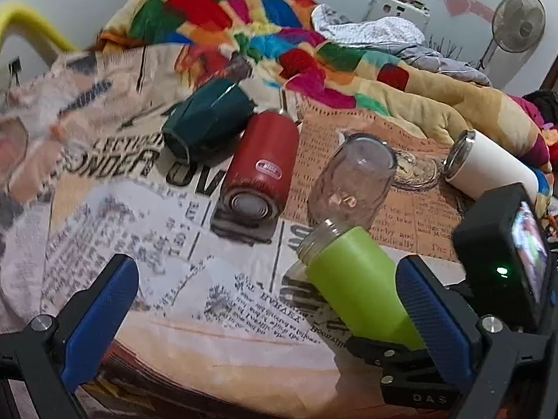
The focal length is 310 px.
Q1. In image pixel coordinates, with x growing rightward, does the yellow tube at pixel [22, 15] have a smaller x value than the dark green cup at pixel [202, 125]?
A1. yes

Q2. When shrinking the frame from the left edge only, which survives the crop longest, the dark green cup at pixel [202, 125] or the yellow tube at pixel [22, 15]?
A2. the dark green cup

Q3. Which of the yellow tube at pixel [22, 15] or the dark green cup at pixel [202, 125] could the wrist camera touch with a longer straight move?
A3. the yellow tube

